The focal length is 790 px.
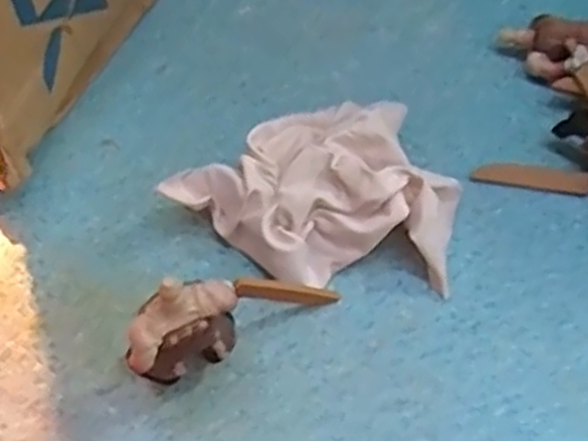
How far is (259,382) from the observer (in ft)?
0.868

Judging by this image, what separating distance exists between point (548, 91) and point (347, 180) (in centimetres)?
11.1

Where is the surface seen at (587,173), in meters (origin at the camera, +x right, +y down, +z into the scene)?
(0.114, -0.018, 0.306)

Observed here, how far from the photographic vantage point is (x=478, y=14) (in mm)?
358

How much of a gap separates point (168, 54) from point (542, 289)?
0.607ft

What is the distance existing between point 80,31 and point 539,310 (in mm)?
203

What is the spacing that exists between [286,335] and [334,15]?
159 millimetres

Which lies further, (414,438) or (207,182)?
(207,182)

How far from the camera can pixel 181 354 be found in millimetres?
242

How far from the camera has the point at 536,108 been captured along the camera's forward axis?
327mm

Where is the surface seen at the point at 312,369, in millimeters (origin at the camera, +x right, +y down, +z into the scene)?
(6, 51, 267)

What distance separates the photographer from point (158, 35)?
1.156 ft

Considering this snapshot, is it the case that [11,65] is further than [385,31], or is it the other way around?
[385,31]

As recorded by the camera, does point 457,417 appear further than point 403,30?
No

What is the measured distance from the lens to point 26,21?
272 mm

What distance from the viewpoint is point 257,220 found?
279mm

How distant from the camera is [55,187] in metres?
0.306

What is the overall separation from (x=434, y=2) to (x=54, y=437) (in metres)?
0.248

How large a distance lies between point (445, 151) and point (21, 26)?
0.165 m

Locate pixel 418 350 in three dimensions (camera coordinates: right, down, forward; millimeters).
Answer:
(43, 45, 270)

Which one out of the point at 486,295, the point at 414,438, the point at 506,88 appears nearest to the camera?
the point at 414,438

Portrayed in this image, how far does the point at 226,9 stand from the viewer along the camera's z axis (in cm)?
36.2

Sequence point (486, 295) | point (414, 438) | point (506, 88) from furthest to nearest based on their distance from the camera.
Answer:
point (506, 88) > point (486, 295) > point (414, 438)
